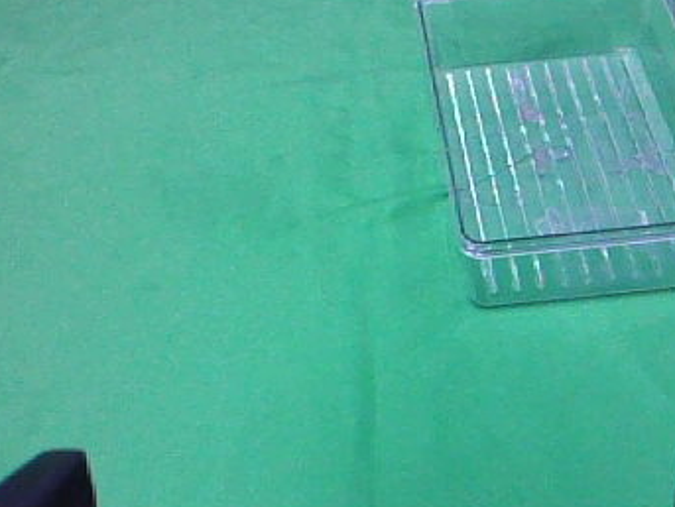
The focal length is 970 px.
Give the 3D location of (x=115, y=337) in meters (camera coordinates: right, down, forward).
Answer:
(-0.102, 0.038, 0.451)

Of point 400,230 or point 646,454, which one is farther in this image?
point 400,230

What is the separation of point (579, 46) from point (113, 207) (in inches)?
10.80

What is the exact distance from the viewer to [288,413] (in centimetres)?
41.4

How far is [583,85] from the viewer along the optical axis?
536 mm

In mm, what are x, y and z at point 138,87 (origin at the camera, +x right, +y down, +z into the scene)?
(-115, -96, 570)

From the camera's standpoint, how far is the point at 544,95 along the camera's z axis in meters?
0.533

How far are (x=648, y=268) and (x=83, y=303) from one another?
0.857 feet

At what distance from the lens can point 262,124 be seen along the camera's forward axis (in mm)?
539

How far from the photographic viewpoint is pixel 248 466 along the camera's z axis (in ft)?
1.312

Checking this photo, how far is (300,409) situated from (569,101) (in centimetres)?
23.6

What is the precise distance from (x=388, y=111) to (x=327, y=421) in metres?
0.199

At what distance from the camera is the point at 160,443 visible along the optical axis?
411 millimetres

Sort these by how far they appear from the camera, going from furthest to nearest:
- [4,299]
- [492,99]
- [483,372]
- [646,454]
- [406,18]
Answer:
[406,18]
[492,99]
[4,299]
[483,372]
[646,454]

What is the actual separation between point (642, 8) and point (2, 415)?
38.8cm

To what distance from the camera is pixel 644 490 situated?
37.7 cm

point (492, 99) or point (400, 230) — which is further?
point (492, 99)

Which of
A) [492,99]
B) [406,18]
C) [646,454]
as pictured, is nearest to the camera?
[646,454]

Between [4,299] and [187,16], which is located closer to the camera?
[4,299]

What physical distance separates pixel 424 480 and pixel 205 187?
20.3 cm

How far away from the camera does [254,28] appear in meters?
0.597

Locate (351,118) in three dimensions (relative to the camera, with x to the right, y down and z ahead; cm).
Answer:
(0.8, -7.4, 53.6)

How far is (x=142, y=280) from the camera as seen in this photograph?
0.472m
